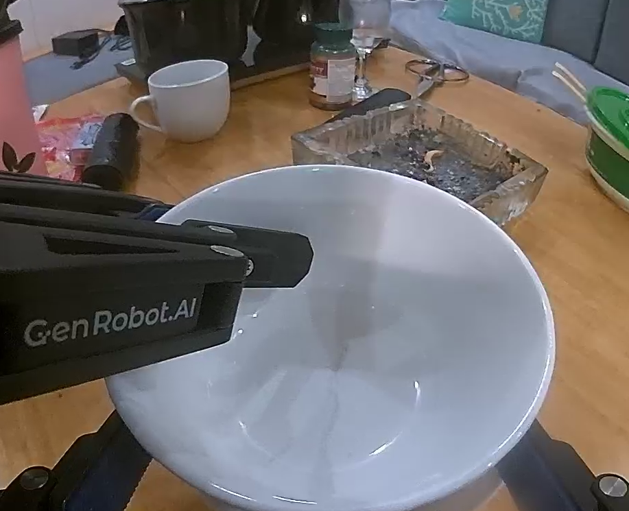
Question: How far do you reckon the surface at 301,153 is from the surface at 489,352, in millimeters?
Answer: Close to 230 millimeters.

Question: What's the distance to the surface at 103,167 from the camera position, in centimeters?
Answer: It's 31.4 centimeters away.

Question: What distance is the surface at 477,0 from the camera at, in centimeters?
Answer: 127.6 centimeters, roughly.

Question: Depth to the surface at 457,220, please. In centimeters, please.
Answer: It's 13.7 centimeters away.

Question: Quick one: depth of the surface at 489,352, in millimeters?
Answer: Depth: 118 millimeters.

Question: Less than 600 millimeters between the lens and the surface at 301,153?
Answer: yes

